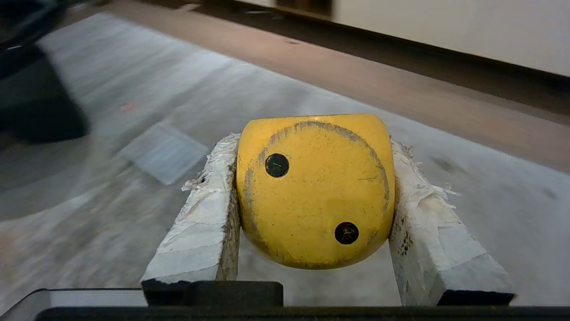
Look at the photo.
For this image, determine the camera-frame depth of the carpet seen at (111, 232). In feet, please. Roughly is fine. About 3 feet
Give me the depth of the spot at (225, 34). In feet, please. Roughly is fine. About 5 feet
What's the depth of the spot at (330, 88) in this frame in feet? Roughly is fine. About 4 feet
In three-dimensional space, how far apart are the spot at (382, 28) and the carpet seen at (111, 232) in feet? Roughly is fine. About 4 feet
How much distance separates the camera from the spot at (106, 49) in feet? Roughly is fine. About 5 feet
